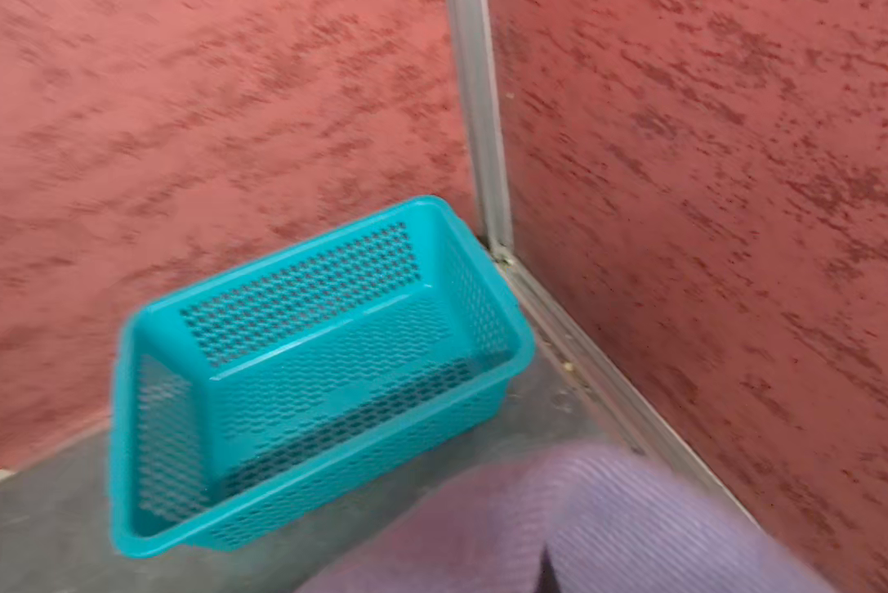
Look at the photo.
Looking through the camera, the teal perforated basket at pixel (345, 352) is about 63.6 cm away.
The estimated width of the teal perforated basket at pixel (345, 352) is 25.2 cm.
